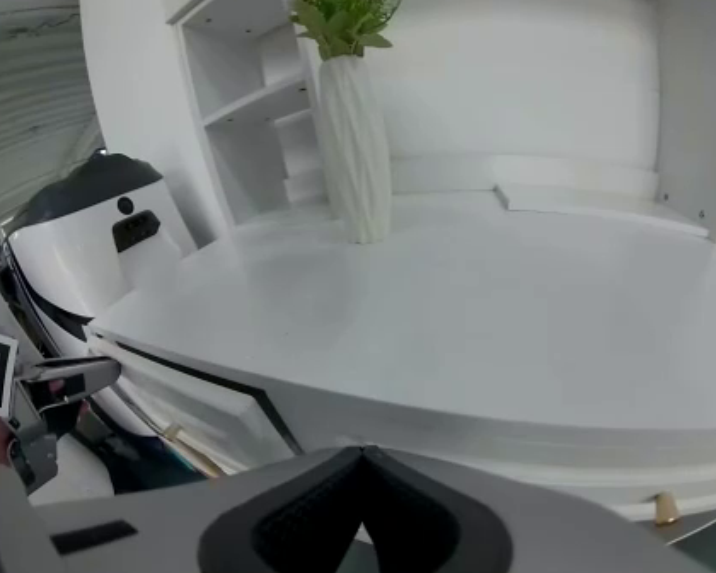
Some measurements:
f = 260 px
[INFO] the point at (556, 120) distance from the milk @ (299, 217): Not visible
[INFO] the point at (409, 268) distance from viewpoint: 23 cm
[INFO] pixel of the drawer: (198, 403)
[INFO] Euclidean distance the point at (348, 459) to the point at (406, 340): 8 cm
